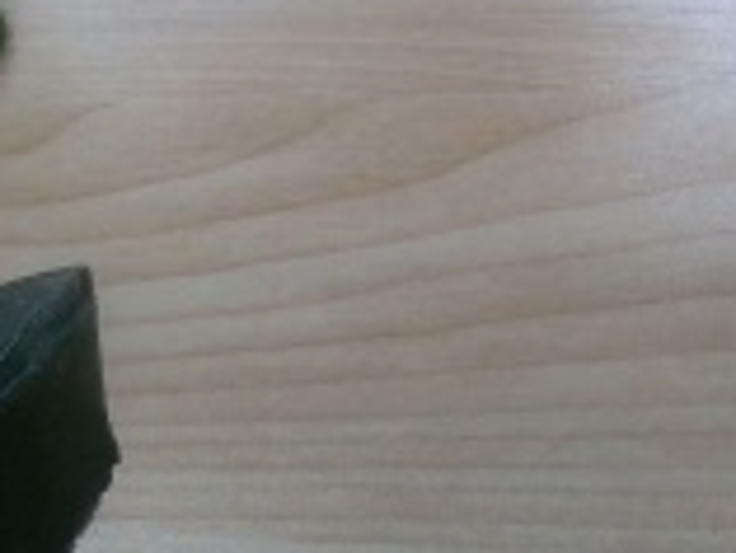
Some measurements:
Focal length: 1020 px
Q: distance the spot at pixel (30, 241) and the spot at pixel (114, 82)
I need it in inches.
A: Around 1.7 inches.
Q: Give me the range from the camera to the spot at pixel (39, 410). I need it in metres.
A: Around 0.085 metres.
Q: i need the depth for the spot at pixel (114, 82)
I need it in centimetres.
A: Around 20.4 centimetres.
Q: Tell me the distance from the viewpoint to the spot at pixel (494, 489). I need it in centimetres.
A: Around 12.9 centimetres.
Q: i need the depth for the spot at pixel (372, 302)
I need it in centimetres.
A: Around 15.3 centimetres.
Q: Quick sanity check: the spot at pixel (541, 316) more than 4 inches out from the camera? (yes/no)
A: Yes.
